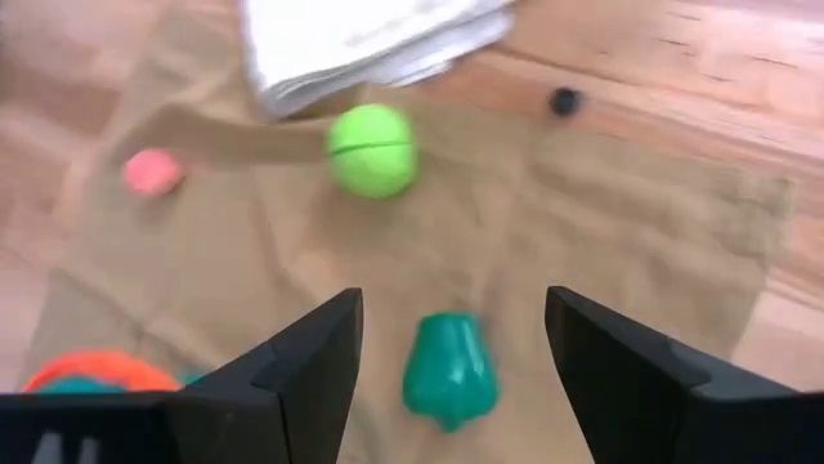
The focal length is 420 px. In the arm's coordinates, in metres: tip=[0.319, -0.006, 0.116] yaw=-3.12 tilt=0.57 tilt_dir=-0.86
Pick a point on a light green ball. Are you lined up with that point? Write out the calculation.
Light green ball: pixel (374, 154)
Spot straight below the gripper: (527, 281)
Error right in the image ≈ -0.072 m
Error up in the image ≈ 0.068 m
Image right, in the arm's axes = (cos(yaw), sin(yaw)) = (cos(-3.12), sin(-3.12)) = (-1.000, -0.022)
Image up, in the arm's axes = (-sin(yaw), cos(yaw)) = (0.022, -1.000)
Move = error right × image right + error up × image up = -0.072 × (-1.000, -0.022) + 0.068 × (0.022, -1.000) = (0.073, -0.066) m
Goal = tip + move = (0.319, -0.006) + (0.073, -0.066) = (0.392, -0.072) m
Length of the move = √(0.073² + (-0.066)²) = 0.098 m
Lined up (within 0.02 m)? 0.098 ≥ 0.02, so no
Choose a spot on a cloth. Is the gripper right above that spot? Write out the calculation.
Cloth: pixel (545, 205)
Spot straight below the gripper: (527, 281)
Error right in the image ≈ 0.010 m
Error up in the image ≈ 0.042 m
Image right, in the arm's axes = (cos(yaw), sin(yaw)) = (cos(-3.12), sin(-3.12)) = (-1.000, -0.022)
Image up, in the arm's axes = (-sin(yaw), cos(yaw)) = (0.022, -1.000)
Move = error right × image right + error up × image up = 0.010 × (-1.000, -0.022) + 0.042 × (0.022, -1.000) = (-0.009, -0.042) m
Goal = tip + move = (0.319, -0.006) + (-0.009, -0.042) = (0.310, -0.048) m
Length of the move = √((-0.009)² + (-0.042)²) = 0.043 m
Lined up (within 0.02 m)? 0.043 ≥ 0.02, so no
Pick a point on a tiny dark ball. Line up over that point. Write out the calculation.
Tiny dark ball: pixel (564, 101)
Spot straight below the gripper: (527, 281)
Error right in the image ≈ 0.022 m
Error up in the image ≈ 0.095 m
Image right, in the arm's axes = (cos(yaw), sin(yaw)) = (cos(-3.12), sin(-3.12)) = (-1.000, -0.022)
Image up, in the arm's axes = (-sin(yaw), cos(yaw)) = (0.022, -1.000)
Move = error right × image right + error up × image up = 0.022 × (-1.000, -0.022) + 0.095 × (0.022, -1.000) = (-0.020, -0.095) m
Goal = tip + move = (0.319, -0.006) + (-0.020, -0.095) = (0.299, -0.101) m
Length of the move = √((-0.020)² + (-0.095)²) = 0.097 m
Lined up already (within 0.02 m)? 0.097 ≥ 0.02, so no
